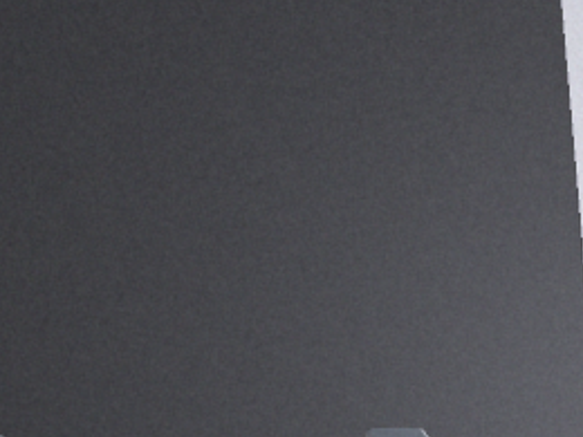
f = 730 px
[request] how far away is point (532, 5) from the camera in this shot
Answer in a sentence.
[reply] Point (532, 5) sits 35.6 cm from the camera.
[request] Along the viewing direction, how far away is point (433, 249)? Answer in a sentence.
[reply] From the look of it, point (433, 249) is 33.6 cm from the camera.
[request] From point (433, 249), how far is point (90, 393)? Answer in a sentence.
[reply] A string stretched from point (433, 249) to point (90, 393) would measure 16.6 cm.
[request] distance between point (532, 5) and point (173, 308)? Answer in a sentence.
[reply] In the real scene, point (532, 5) and point (173, 308) are separated by 21.6 cm, point to point.
